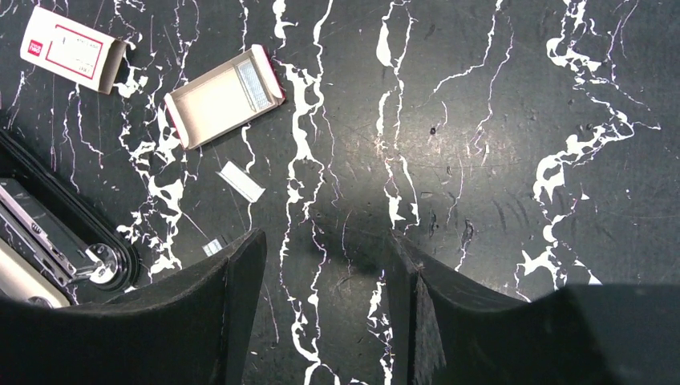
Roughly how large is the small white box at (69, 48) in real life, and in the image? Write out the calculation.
Actual span ≈ 7.1 cm
Endpoints: (26, 31), (117, 69)
Span in pixels = √((117 − 26)² + (69 − 31)²) = 99 px
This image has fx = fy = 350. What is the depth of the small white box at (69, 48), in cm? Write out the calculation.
Depth = focal length × actual span / span in pixels = 350 × 7.1 / 99 = 25.1 cm
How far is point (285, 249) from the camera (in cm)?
23.0
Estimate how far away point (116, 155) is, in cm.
24.9
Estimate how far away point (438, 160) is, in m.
0.212
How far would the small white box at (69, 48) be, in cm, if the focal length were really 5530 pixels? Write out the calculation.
Depth = focal length × actual span / span in pixels = 5530 × 7.1 / 99 = 396.6 cm
